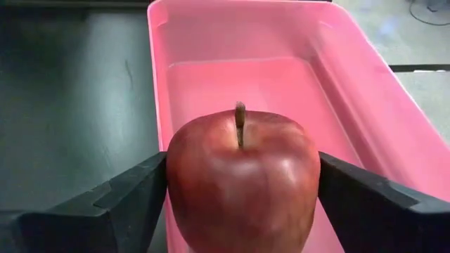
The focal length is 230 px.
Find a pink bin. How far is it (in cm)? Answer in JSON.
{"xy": [280, 55], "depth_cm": 26.6}
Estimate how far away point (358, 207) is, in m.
0.076
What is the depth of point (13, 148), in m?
0.171
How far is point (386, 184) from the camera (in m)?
0.072
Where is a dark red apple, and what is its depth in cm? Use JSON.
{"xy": [244, 161], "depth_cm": 7.7}
